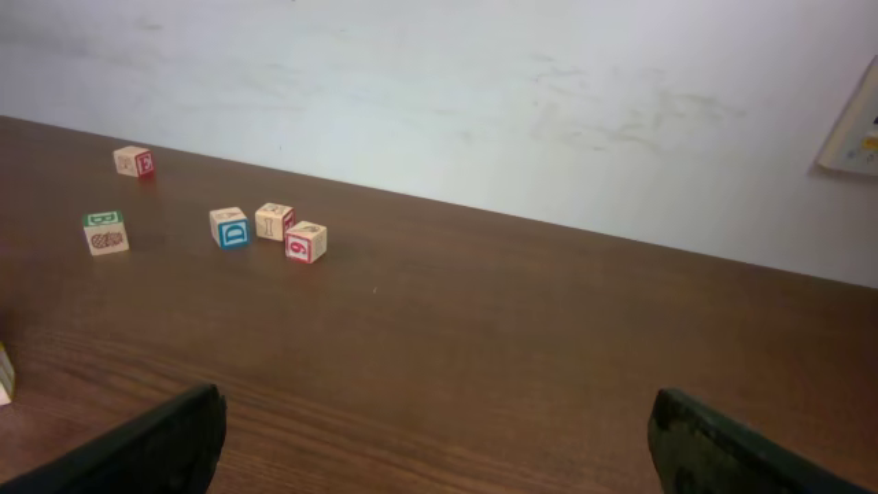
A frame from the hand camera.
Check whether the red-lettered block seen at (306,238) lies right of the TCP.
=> no
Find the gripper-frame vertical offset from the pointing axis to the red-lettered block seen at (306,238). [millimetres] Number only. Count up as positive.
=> -107
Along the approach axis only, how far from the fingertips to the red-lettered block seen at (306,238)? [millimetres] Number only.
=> 336
